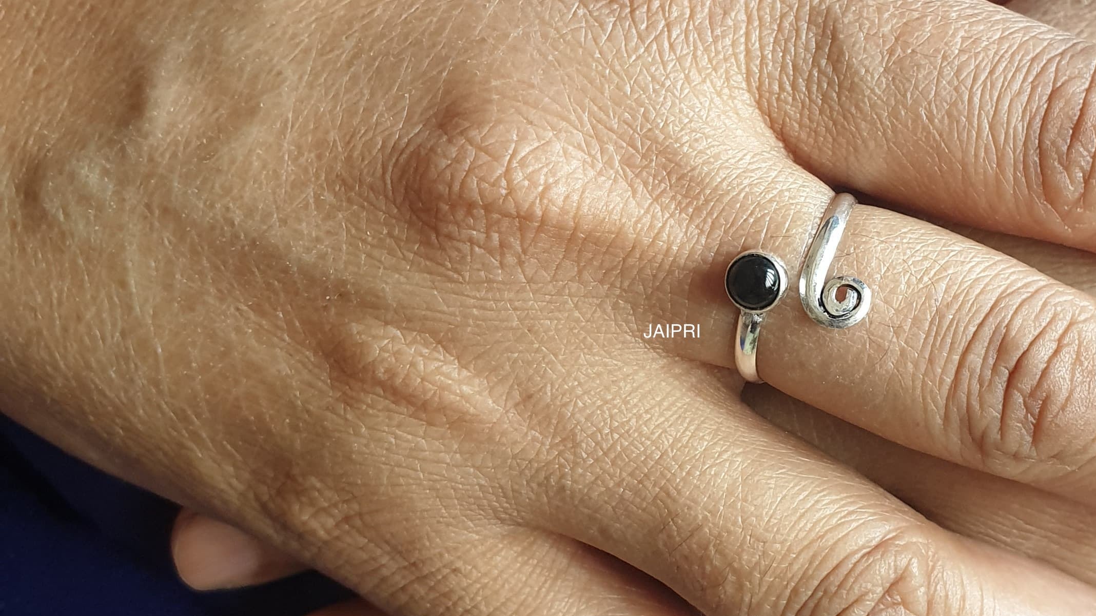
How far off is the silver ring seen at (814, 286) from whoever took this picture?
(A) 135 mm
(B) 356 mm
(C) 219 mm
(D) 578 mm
(C) 219 mm
